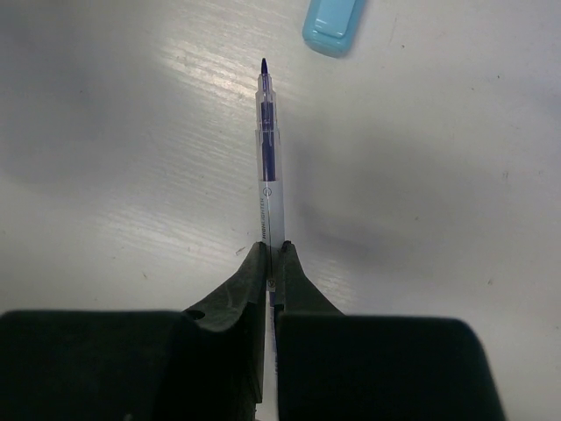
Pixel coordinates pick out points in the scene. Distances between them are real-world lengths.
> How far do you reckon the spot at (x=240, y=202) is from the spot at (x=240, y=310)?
11.4 centimeters
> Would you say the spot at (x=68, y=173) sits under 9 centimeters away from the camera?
nope
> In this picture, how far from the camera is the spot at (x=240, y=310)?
7.8 centimeters
